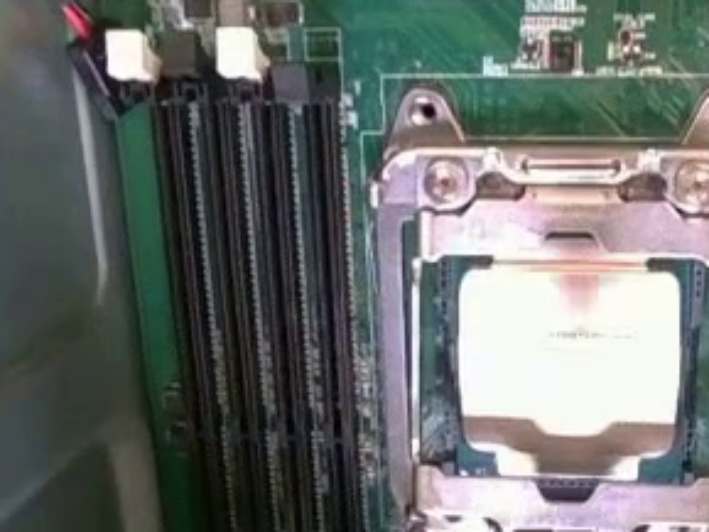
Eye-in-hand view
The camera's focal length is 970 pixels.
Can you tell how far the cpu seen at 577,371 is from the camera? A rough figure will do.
About 18 centimetres.

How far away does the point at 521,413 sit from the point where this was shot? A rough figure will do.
About 19 centimetres.

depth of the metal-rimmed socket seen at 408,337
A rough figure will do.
About 19 centimetres.

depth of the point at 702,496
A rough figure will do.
About 19 centimetres.

